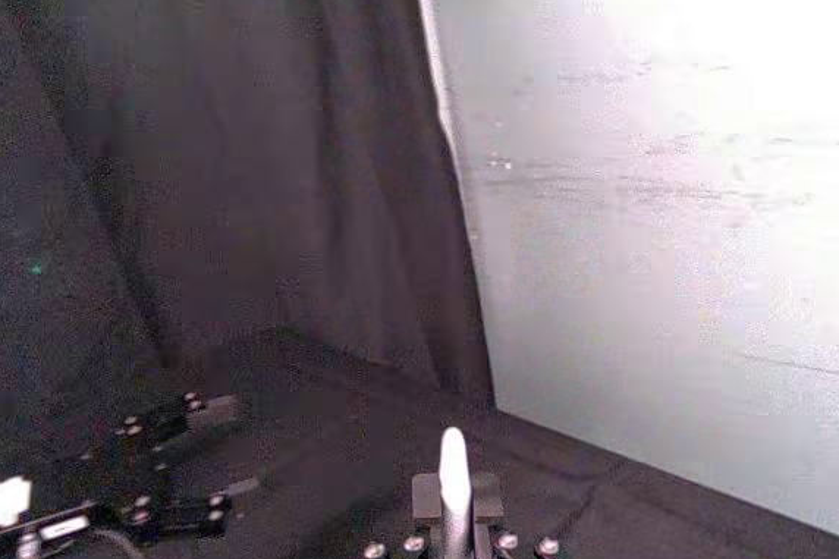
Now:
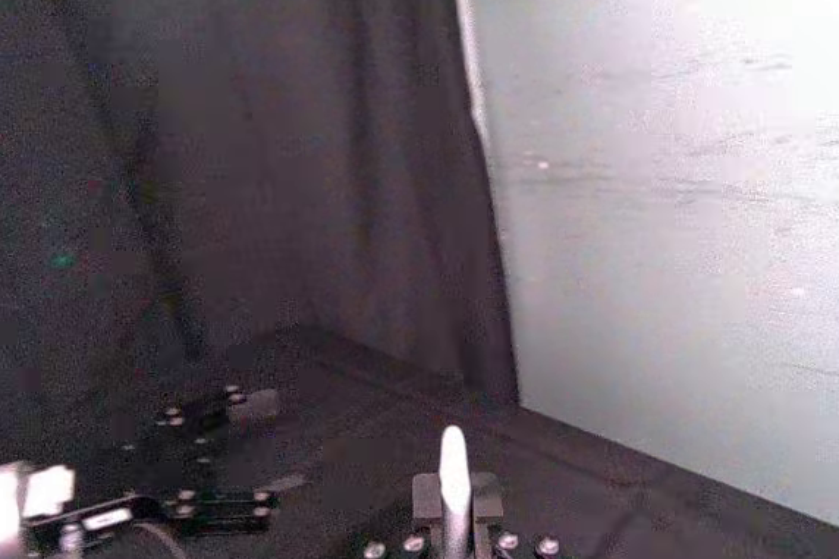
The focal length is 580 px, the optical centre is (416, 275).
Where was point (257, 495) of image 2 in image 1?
[213, 499]
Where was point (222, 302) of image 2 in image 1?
[192, 307]
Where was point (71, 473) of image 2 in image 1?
[28, 484]
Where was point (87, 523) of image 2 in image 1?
[44, 532]
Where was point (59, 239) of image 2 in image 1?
[23, 248]
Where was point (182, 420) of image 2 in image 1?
[140, 428]
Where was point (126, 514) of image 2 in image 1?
[83, 522]
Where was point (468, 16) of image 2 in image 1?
[431, 19]
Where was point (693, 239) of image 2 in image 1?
[652, 237]
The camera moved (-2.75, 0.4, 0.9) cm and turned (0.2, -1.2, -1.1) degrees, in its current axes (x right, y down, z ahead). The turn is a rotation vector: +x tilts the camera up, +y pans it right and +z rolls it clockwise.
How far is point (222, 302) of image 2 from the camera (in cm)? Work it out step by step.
In image 1: (192, 307)
Lens distortion: small
With the camera's turn undone = (192, 307) rotated by (-0.2, 1.2, 1.1) degrees = (205, 305)
Parallax in x = 205 - 222 = -17 px
Pixels from centre = 205 - 416 = -211 px
Depth = (focal length * move right - pixels from centre * move ahead) / parallax = (580 * (-2.75) - (-211) * 0.9) / (-17) = (-1595 - (-189.9)) / (-17) = -1405.1 / (-17) = 82.7 cm
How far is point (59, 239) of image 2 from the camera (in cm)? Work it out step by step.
In image 1: (23, 248)
Lens distortion: small
With the camera's turn undone = (23, 248) rotated by (-0.2, 1.2, 1.1) degrees = (41, 243)
Parallax in x = 41 - 59 = -18 px
Pixels from centre = 41 - 416 = -375 px
Depth = (focal length * move right - pixels from centre * move ahead) / parallax = (580 * (-2.75) - (-375) * 0.9) / (-18) = (-1595 - (-337.5)) / (-18) = -1257.5 / (-18) = 69.9 cm
